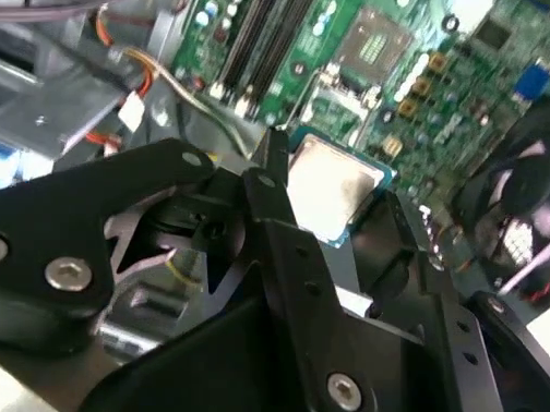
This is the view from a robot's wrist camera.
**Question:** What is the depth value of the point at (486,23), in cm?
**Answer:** 28.1

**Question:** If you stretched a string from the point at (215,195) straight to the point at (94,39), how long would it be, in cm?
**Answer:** 22.8

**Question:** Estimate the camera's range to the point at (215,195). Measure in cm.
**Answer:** 11.0

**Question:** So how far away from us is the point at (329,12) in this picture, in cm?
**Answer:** 28.4

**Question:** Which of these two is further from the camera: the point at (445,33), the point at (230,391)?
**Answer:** point at (445,33)

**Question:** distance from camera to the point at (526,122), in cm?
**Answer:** 26.0

